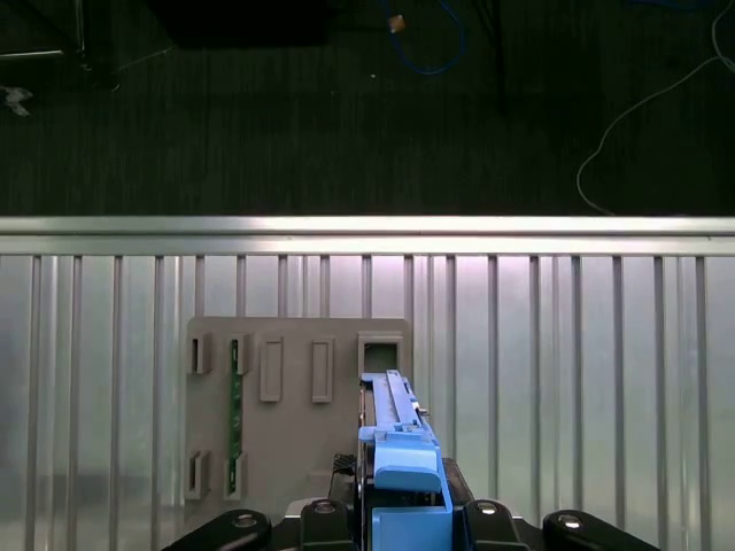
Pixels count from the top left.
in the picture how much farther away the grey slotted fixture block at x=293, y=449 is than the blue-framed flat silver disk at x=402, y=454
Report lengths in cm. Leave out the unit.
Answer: 29.0
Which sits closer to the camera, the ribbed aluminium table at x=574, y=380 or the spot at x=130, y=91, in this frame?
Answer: ribbed aluminium table at x=574, y=380
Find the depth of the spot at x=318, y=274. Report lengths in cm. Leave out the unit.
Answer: 43.1
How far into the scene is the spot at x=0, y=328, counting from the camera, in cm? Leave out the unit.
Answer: 42.9
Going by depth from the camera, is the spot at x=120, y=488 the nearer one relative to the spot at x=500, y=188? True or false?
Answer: true
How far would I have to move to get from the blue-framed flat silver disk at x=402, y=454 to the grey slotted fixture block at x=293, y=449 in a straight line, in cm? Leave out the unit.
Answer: 31.8
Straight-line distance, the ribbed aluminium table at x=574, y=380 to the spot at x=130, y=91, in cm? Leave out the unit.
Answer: 133.9
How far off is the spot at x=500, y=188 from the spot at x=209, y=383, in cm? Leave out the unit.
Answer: 102.8
